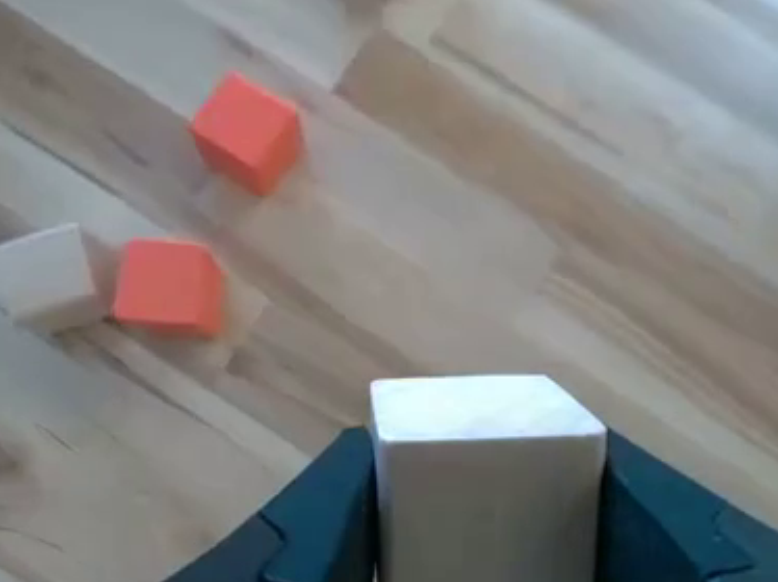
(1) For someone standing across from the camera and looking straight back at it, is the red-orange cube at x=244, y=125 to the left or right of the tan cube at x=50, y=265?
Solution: left
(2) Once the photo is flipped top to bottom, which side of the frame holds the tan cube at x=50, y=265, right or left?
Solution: left
